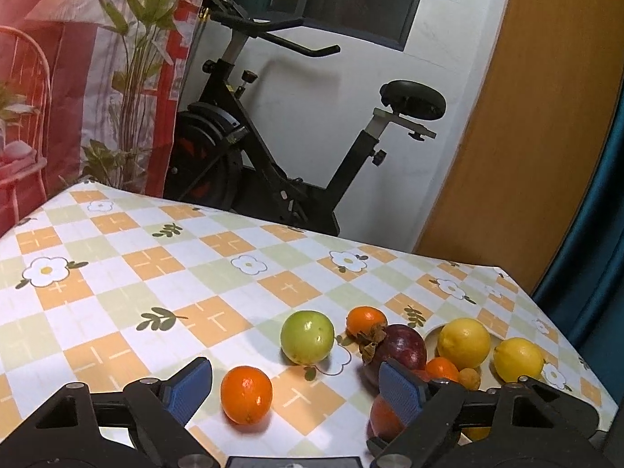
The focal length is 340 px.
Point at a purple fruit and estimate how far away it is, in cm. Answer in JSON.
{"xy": [401, 347], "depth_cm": 26.4}
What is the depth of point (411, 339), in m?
0.27
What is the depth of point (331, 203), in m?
1.10
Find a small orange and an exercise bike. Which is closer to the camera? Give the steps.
Small orange: at (246, 394), depth ~ 21.6 cm
Exercise bike: at (259, 153), depth ~ 109.3 cm
Compare the depths: 21.6 < 109.3
Closer: small orange
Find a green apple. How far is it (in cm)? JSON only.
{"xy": [307, 343], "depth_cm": 27.2}
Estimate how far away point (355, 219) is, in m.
1.38
